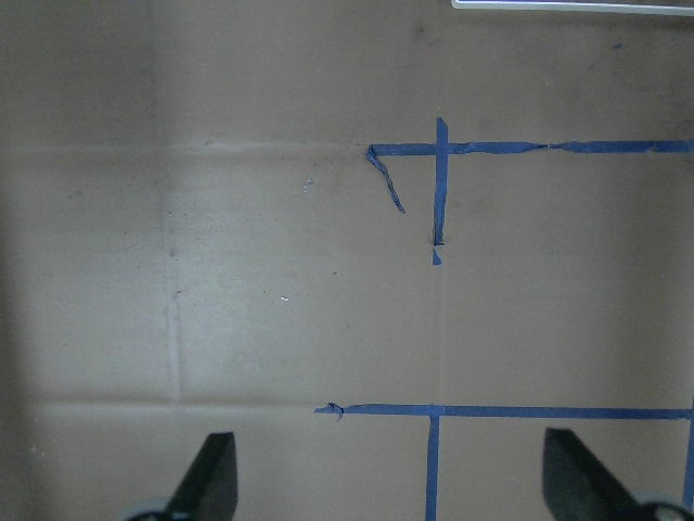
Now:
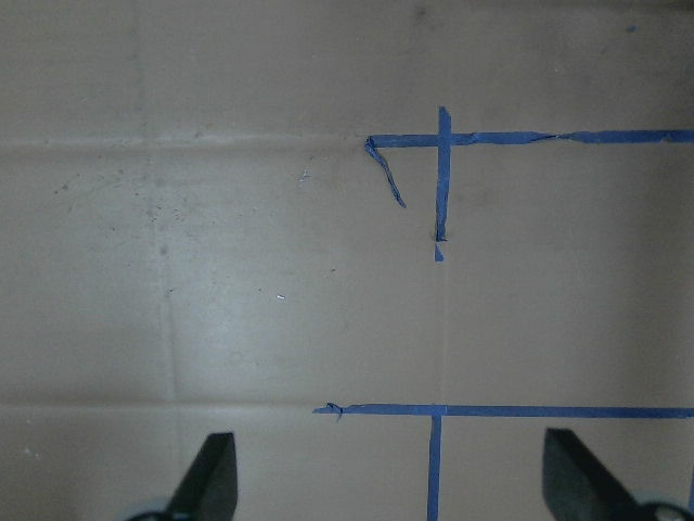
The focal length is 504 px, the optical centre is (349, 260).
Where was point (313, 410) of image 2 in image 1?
[315, 410]
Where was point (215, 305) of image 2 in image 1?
[221, 306]
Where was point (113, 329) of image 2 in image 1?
[121, 329]
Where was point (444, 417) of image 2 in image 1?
[441, 417]
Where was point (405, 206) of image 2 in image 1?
[404, 212]
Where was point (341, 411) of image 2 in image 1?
[341, 411]
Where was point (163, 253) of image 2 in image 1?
[172, 255]
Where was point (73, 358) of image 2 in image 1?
[82, 358]
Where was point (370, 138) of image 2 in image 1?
[371, 147]
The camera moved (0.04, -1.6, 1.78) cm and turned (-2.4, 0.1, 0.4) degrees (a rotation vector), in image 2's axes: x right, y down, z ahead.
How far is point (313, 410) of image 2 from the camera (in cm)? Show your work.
Same point in image 1: (315, 410)
Lens distortion: small
Without the rotation = (315, 410) rotated by (2.4, -0.1, -0.4) degrees = (315, 388)
Disparity in y = 388 - 410 = -22 px
Pixels from centre = 388 - 260 = 128 px
Depth = (focal length * move down - pixels from centre * move ahead) / disparity = (504 * (-1.6) - 128 * 1.78) / (-22) = (-806.4 - 227.84) / (-22) = -1034.24 / (-22) = 47.0 cm
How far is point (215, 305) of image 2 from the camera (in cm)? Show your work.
Same point in image 1: (221, 306)
Lens distortion: small
Without the rotation = (221, 306) rotated by (2.4, -0.1, -0.4) degrees = (221, 286)
Disparity in y = 286 - 305 = -19 px
Pixels from centre = 286 - 260 = 26 px
Depth = (focal length * move down - pixels from centre * move ahead) / disparity = (504 * (-1.6) - 26 * 1.78) / (-19) = (-806.4 - 46.28) / (-19) = -852.68 / (-19) = 44.9 cm
